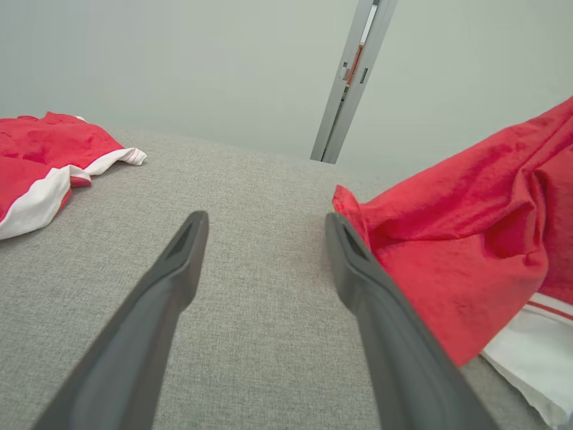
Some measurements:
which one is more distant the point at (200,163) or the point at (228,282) The point at (200,163).
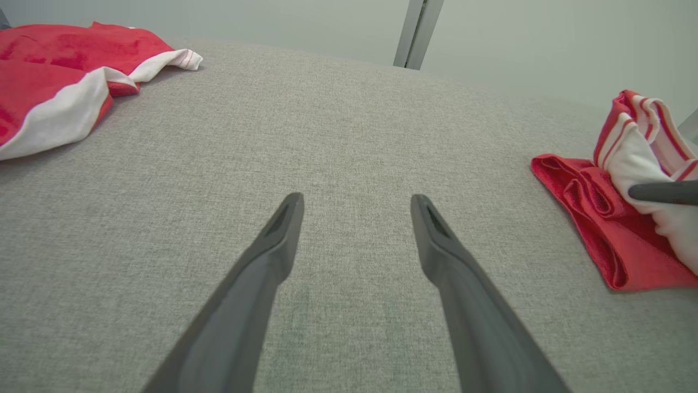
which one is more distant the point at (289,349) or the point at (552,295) The point at (552,295).
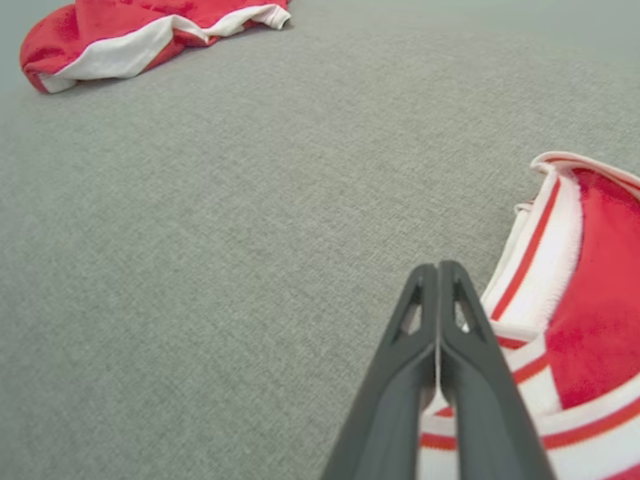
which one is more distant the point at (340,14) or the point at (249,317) The point at (340,14).
